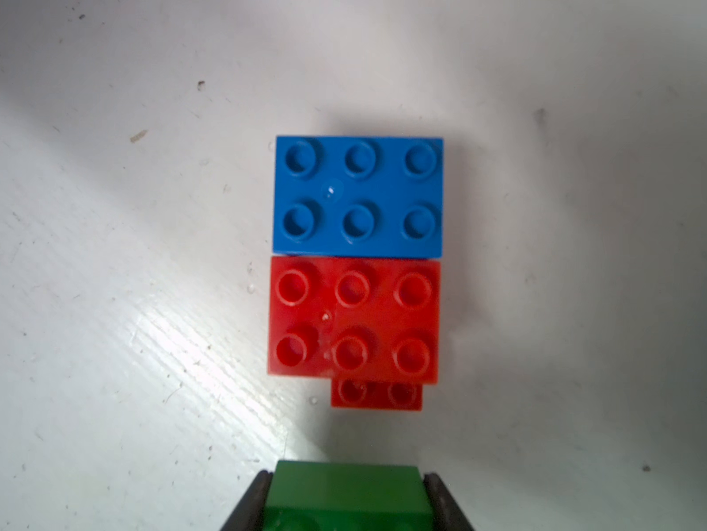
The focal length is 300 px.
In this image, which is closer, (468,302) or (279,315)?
(279,315)

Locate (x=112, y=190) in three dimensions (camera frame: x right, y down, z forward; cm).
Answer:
(-9.0, -2.6, 10.9)

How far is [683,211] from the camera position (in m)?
0.11

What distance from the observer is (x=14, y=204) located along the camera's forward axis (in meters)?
0.11

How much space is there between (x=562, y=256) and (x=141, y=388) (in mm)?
170

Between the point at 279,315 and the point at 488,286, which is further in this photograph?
the point at 488,286

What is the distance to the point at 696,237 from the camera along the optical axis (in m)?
0.11

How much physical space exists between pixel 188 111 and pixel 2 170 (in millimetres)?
75

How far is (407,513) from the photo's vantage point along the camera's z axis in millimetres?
71

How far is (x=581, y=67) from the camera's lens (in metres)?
0.10

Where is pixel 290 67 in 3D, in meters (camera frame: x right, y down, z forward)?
(-0.022, -0.064, 0.103)

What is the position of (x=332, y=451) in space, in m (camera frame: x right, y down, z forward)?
(-0.009, 0.071, 0.122)

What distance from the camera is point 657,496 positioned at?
12.2 cm

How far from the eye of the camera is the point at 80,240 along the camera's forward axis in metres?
0.11

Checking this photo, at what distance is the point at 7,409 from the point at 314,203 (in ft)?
0.51

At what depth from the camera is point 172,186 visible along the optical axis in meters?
0.11

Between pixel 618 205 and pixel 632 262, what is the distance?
2.1 cm

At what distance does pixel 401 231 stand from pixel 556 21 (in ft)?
0.29

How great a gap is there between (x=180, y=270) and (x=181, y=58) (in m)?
0.07

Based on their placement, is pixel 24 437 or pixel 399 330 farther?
pixel 24 437

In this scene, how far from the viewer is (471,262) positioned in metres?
0.11
